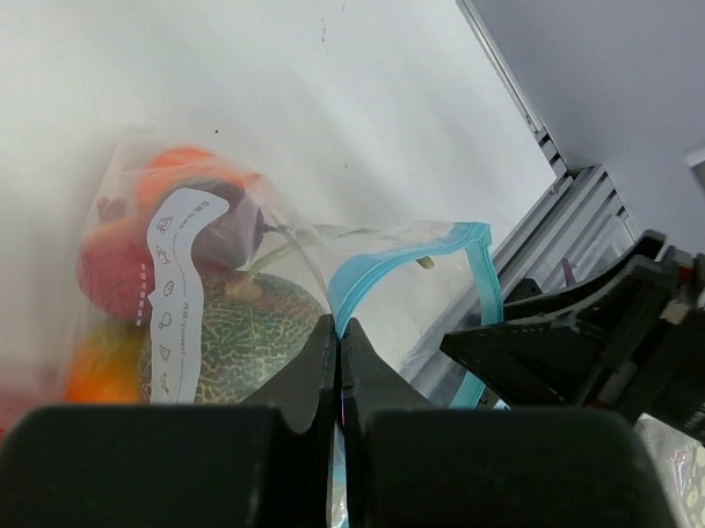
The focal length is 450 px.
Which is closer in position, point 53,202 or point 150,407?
point 150,407

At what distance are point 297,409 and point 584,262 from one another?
616 mm

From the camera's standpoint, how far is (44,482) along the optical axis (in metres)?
0.030

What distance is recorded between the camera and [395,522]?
0.099 ft

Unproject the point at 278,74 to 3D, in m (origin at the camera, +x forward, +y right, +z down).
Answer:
(0.410, -0.067, -0.172)

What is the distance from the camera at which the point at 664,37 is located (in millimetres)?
482

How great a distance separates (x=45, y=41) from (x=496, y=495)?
418mm

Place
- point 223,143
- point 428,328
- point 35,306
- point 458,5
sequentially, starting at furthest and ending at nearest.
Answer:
point 458,5
point 428,328
point 223,143
point 35,306

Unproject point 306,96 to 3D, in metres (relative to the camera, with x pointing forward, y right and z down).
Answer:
(0.423, -0.043, -0.157)

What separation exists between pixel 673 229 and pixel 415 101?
425 mm

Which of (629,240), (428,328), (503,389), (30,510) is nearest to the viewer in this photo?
(30,510)

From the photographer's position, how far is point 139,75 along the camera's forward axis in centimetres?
35.6

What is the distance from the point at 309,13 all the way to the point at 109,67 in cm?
18.8

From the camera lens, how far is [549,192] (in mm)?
589

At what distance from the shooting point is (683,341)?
18.5cm

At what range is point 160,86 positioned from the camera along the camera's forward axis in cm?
36.3

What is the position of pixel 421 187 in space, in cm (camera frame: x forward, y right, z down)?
(48.3, 7.3, -8.2)

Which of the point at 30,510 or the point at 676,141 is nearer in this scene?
the point at 30,510

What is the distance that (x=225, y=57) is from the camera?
388mm

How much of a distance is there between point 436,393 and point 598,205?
360 millimetres

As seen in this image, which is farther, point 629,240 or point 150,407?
point 629,240

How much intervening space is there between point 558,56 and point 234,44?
40.8 centimetres

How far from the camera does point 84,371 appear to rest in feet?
0.997
